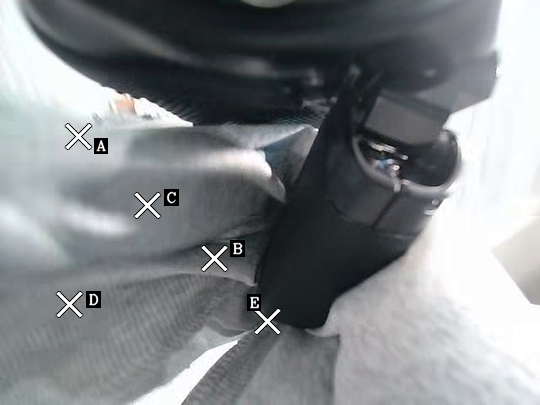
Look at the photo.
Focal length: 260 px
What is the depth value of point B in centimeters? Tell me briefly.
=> About 6.8 centimeters.
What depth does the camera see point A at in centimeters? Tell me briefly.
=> It's roughly 5.5 centimeters from the lens.
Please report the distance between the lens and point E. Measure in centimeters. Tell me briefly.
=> Point E sits about 7.3 centimeters away.
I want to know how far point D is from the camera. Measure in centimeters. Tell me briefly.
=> It's roughly 5.7 centimeters from the lens.
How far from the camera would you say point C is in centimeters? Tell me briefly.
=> The depth is 6.1 centimeters.
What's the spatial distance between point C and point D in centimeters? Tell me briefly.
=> About 2.7 centimeters, straight-line.
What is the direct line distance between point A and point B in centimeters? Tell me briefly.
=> Close to 4.1 centimeters.
